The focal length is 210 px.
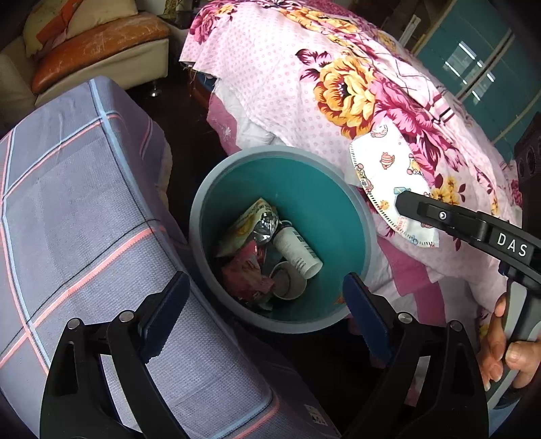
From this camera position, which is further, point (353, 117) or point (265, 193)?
point (265, 193)

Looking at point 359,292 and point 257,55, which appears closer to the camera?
point 359,292

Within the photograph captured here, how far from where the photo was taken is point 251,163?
0.272m

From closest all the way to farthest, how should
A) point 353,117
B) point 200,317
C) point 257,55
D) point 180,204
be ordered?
1. point 200,317
2. point 353,117
3. point 257,55
4. point 180,204

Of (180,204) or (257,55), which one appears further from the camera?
(180,204)

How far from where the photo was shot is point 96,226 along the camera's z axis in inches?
4.77

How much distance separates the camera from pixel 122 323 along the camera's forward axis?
62 millimetres

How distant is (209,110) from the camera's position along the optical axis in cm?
50.6

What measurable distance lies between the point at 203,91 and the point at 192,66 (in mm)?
96

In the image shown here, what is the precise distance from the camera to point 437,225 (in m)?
0.103

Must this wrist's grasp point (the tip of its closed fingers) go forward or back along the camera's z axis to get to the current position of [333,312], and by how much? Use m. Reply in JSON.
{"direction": "forward", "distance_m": 0.072}

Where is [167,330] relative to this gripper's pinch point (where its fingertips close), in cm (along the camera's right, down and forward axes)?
(-4.4, 1.6, -5.2)

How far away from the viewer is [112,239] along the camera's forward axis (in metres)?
0.122

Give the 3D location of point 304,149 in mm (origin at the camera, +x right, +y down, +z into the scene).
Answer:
(65, -114, 318)

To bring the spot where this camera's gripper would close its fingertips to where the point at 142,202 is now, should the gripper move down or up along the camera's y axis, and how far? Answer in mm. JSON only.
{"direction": "up", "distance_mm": 48}

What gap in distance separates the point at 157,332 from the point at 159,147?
39.8 cm

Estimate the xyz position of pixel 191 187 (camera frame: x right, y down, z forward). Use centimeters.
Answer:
(-27.7, -12.3, 75.1)

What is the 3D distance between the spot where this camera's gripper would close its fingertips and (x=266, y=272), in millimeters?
255

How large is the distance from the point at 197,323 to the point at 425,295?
35.3 cm

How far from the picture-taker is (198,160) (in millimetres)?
792

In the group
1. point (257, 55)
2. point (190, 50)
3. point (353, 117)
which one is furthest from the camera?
point (190, 50)

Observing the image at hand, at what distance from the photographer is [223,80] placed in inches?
14.83

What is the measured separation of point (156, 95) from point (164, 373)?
1181 mm

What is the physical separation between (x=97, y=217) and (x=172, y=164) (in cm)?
73.2

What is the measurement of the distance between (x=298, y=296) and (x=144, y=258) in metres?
0.298

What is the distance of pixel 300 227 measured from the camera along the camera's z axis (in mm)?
403

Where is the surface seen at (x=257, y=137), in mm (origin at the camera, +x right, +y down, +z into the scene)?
(-14, -161, 388)
